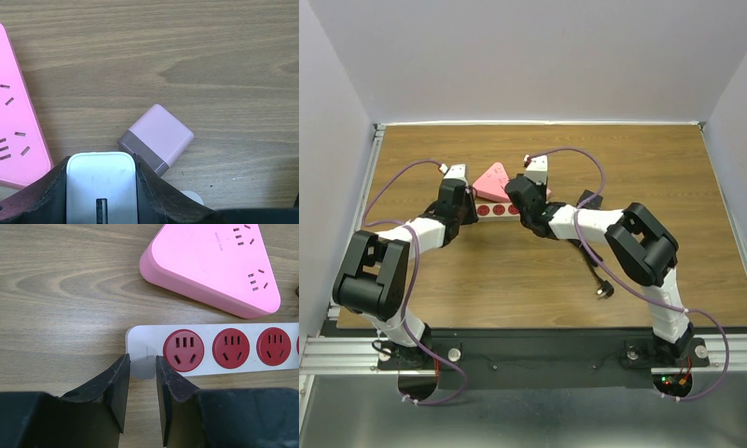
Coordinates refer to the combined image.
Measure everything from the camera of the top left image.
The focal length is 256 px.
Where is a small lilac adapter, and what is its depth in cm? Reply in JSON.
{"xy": [157, 137], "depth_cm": 17.5}
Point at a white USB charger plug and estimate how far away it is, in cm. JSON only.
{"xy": [102, 218], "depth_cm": 11.1}
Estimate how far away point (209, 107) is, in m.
0.207
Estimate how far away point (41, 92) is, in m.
0.215
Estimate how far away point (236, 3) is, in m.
0.230
